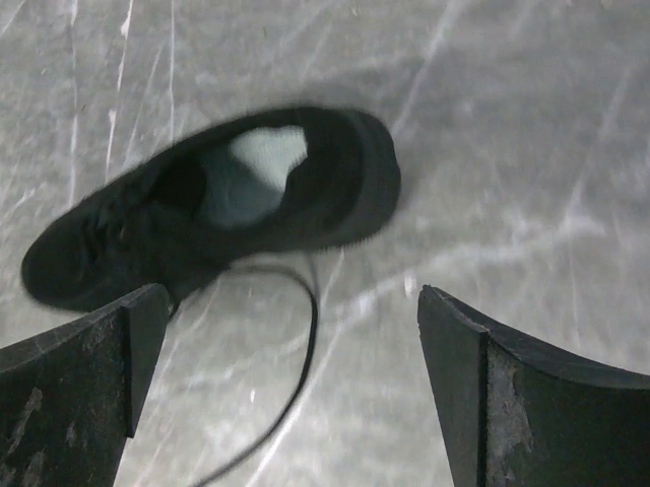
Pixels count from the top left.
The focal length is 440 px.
(1) Tell me whether the surface at (166,30) is closer to the camera than the surface at (480,213).
Solution: No
(2) Give me the range from the camera to the surface at (255,311).
Solution: 323 mm
(3) distance camera the surface at (211,349)
Solution: 333 mm
(4) At what distance from the camera does the surface at (587,233) appear?
Solution: 265 mm
(5) Estimate the distance between the camera and the surface at (45,466).
Solution: 79 mm
(6) From the camera, how far is the surface at (350,221)?
Solution: 249 mm
